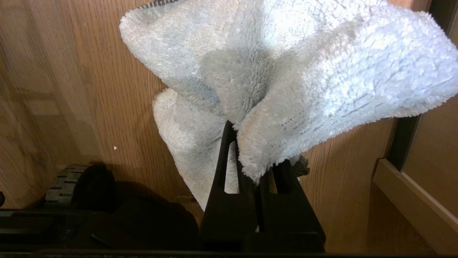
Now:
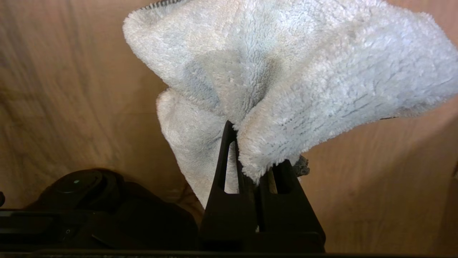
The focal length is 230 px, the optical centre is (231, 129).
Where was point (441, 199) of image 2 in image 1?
[363, 212]
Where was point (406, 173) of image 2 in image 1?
[325, 183]
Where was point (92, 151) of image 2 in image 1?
[19, 152]
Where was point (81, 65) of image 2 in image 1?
out of view
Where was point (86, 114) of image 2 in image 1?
[7, 115]
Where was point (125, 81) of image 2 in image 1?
[41, 82]
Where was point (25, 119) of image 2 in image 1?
out of view
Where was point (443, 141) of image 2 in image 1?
[356, 151]
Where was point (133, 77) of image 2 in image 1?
[47, 78]
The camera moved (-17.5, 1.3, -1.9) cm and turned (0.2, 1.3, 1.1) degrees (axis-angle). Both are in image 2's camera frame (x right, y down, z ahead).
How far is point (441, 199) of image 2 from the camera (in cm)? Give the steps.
Same point in image 1: (363, 212)
Lens distortion: small
Without the rotation = (363, 212) rotated by (-0.2, -1.3, -1.1) degrees = (358, 209)
Disparity in x = 358 - 441 = -83 px
Pixels from centre = 358 - 231 = 127 px
Depth = (focal length · move right - pixels from centre · move ahead) / disparity = (230 · (-17.5) - 127 · (-1.9)) / (-83) = (-4025 - (-241.3)) / (-83) = -3783.7 / (-83) = 45.6 cm
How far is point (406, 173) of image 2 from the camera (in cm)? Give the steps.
Same point in image 1: (325, 183)
Lens distortion: small
Without the rotation = (325, 183) rotated by (-0.2, -1.3, -1.1) degrees = (320, 182)
Disparity in x = 320 - 406 = -86 px
Pixels from centre = 320 - 231 = 89 px
Depth = (focal length · move right - pixels from centre · move ahead) / disparity = (230 · (-17.5) - 89 · (-1.9)) / (-86) = (-4025 - (-169.1)) / (-86) = -3855.9 / (-86) = 44.8 cm
